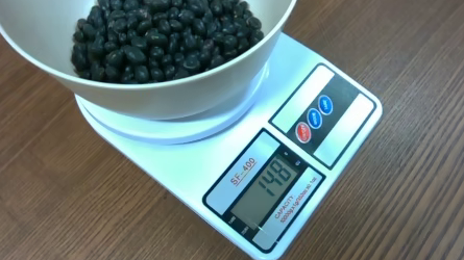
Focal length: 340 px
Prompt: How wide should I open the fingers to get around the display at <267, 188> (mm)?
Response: 19 millimeters

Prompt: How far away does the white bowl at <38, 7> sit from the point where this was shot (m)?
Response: 0.205 meters

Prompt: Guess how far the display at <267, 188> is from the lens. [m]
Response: 0.226 meters

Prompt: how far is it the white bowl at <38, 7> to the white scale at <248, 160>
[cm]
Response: 16.1 centimeters

